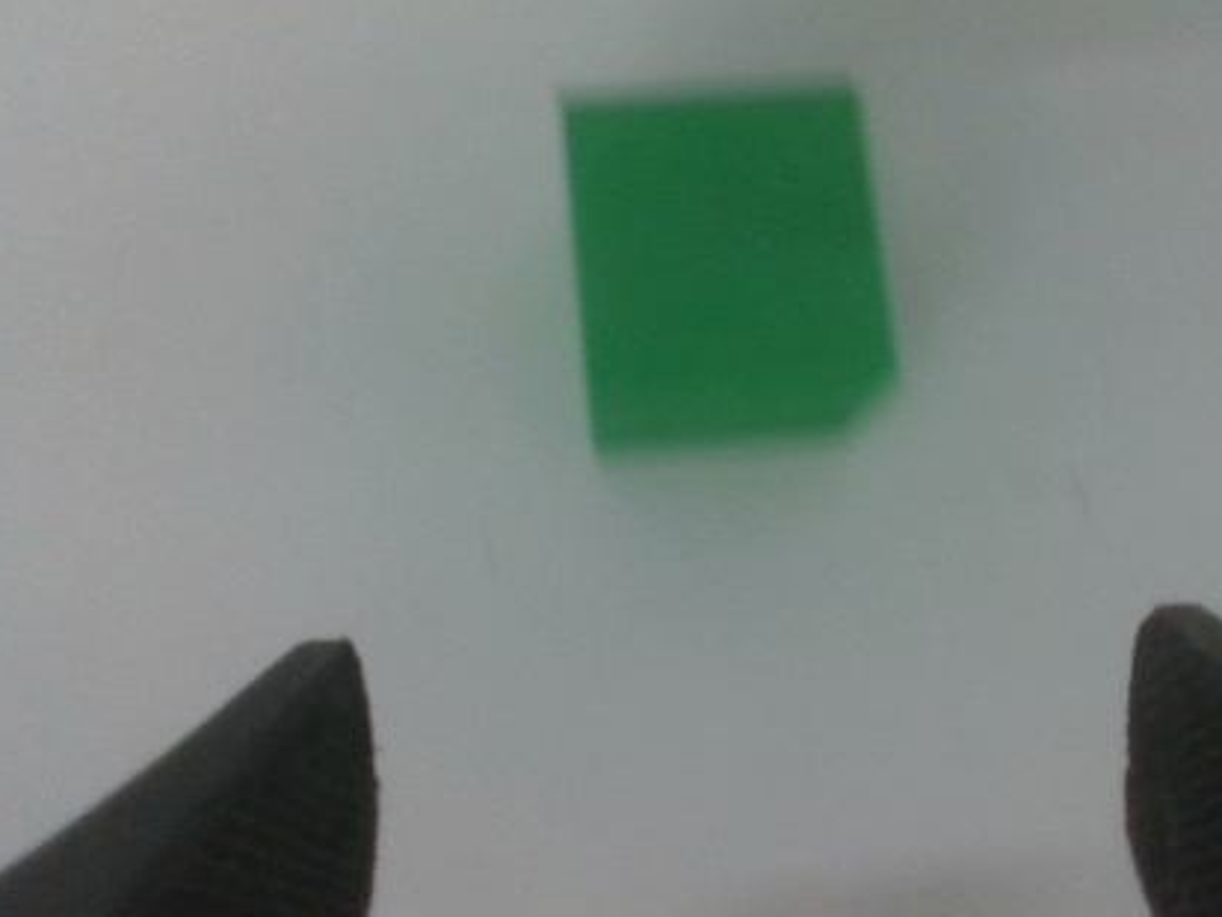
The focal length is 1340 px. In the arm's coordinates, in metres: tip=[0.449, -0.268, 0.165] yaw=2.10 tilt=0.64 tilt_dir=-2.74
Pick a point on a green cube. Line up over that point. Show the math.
Green cube: at (732, 279)
Spot straight below the gripper: (701, 725)
Error right in the picture ≈ 0.005 m
Error up in the picture ≈ 0.069 m
Picture right, in the arm's axes = (cos(yaw), sin(yaw)) = (cos(2.10), sin(2.10)) = (-0.505, 0.863)
Picture up, in the arm's axes = (-sin(yaw), cos(yaw)) = (-0.863, -0.505)
Move = error right * picture right + error up * picture up = 0.005 * (-0.505, 0.863) + 0.069 * (-0.863, -0.505) = (-0.062, -0.031) m
Target = tip + move = (0.449, -0.268) + (-0.062, -0.031) = (0.387, -0.299) m
Length of the move = sqrt((-0.062)^2 + (-0.031)^2) = 0.069 m
Lined up already (within 0.02 m)? 0.069 >= 0.02, so no
